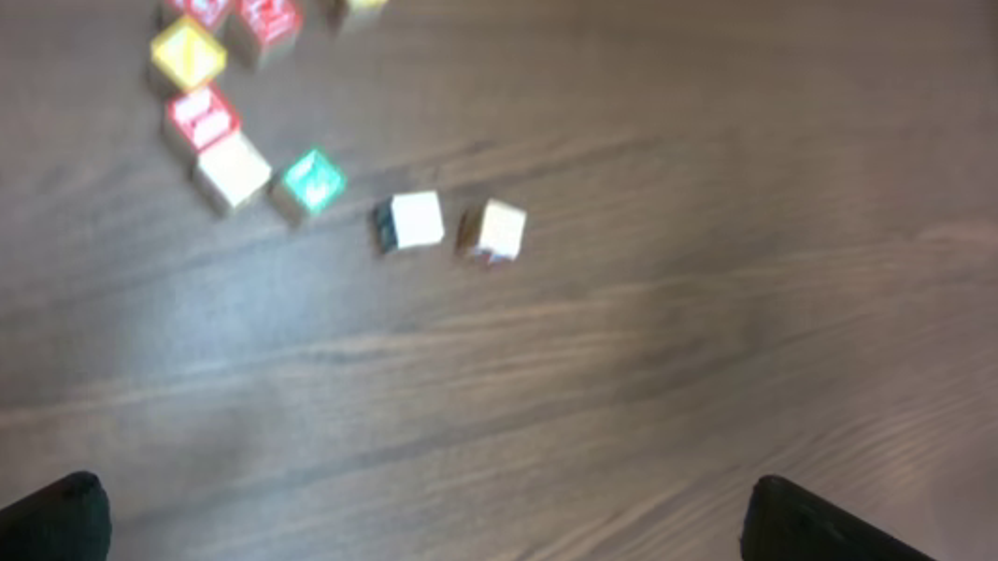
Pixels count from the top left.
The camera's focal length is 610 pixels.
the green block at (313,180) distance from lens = 0.351 metres
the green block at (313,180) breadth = 0.030 metres
